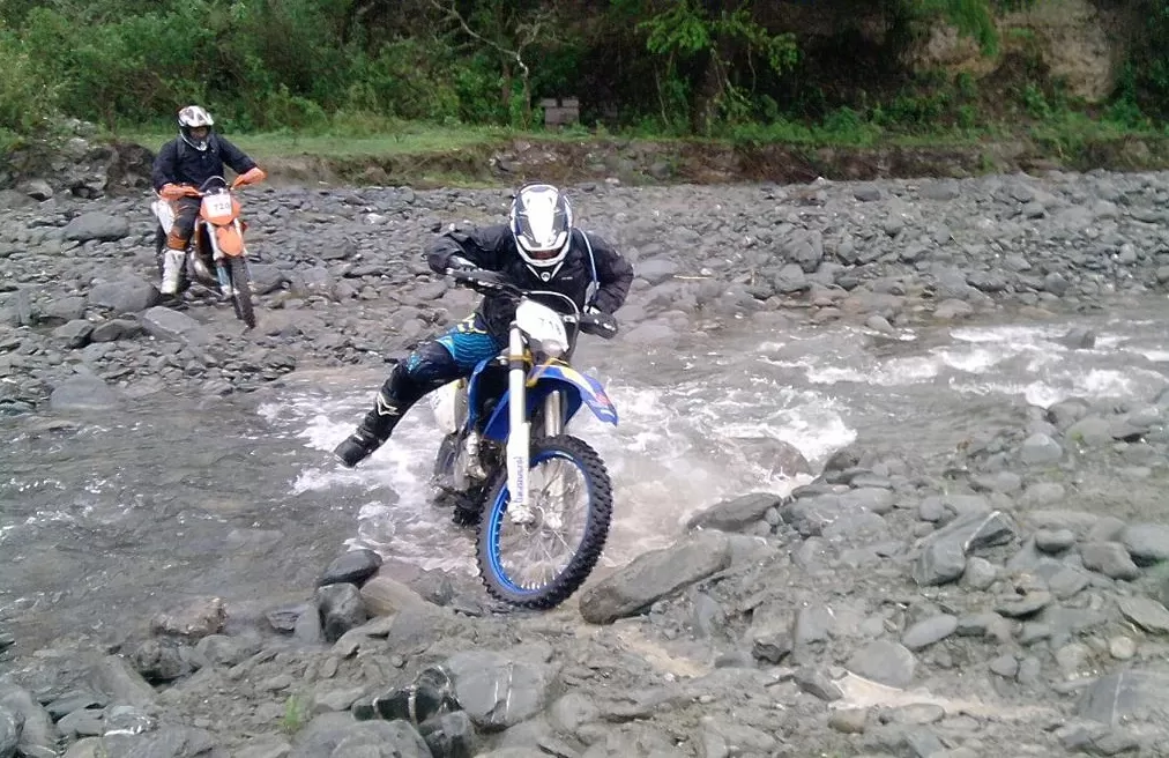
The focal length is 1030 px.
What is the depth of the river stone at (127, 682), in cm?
393.4
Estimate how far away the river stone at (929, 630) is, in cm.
403.5
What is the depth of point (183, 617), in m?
4.79
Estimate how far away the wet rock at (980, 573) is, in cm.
430.9
